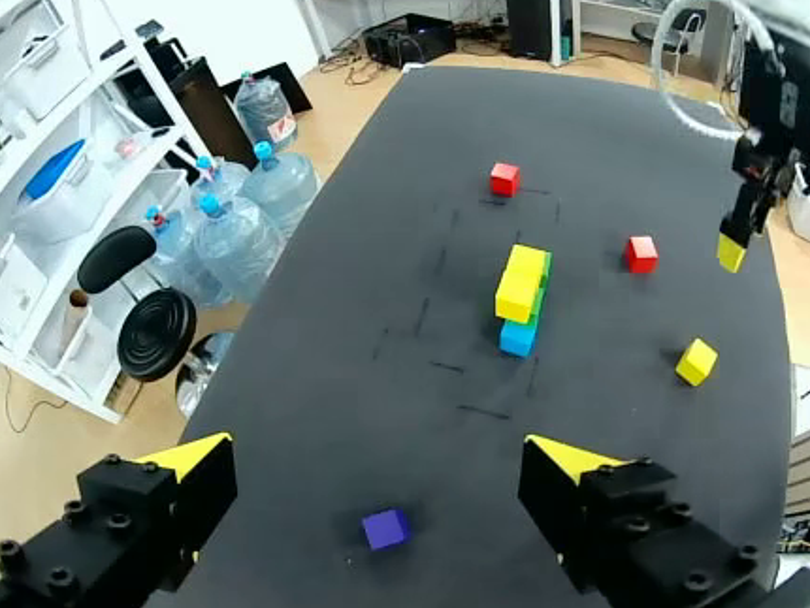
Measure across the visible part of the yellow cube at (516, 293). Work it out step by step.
Physical span: about 4.2 cm
Opposite edges: (509, 318), (524, 271)
Span in the image = sqrt((524 - 509)^2 + (318 - 271)^2) = 49 px
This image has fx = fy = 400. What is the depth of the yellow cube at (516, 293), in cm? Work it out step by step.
Depth = focal length * physical span / span in the image = 400 * 4.2 / 49 = 34.3 cm
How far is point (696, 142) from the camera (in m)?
0.471
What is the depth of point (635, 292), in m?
0.375
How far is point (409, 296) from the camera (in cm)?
44.7
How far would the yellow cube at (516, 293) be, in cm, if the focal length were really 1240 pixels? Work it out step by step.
Depth = focal length * physical span / span in the image = 1240 * 4.2 / 49 = 106.3 cm
